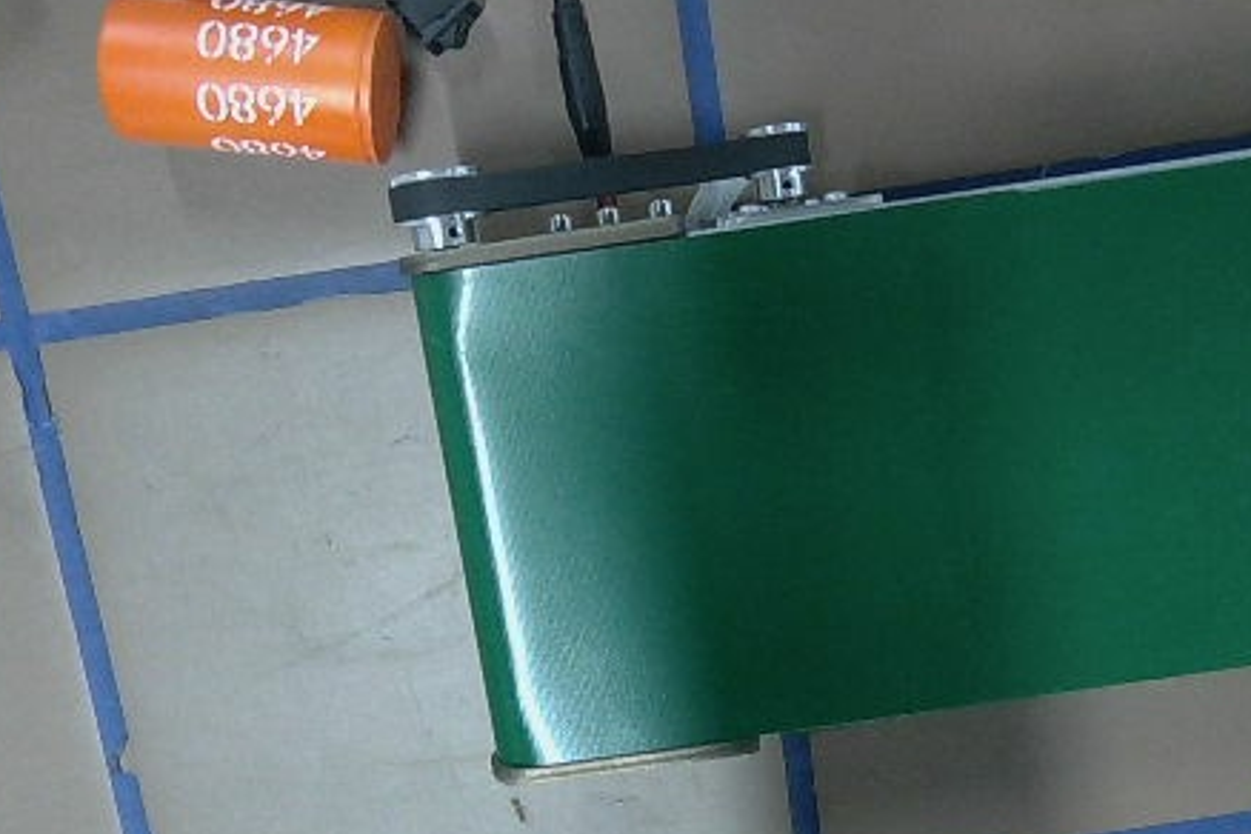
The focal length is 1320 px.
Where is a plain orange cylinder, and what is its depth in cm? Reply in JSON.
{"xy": [218, 72], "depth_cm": 38.6}
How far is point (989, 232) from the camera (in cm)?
36.8
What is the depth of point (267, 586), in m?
0.462
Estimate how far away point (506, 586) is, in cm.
38.8
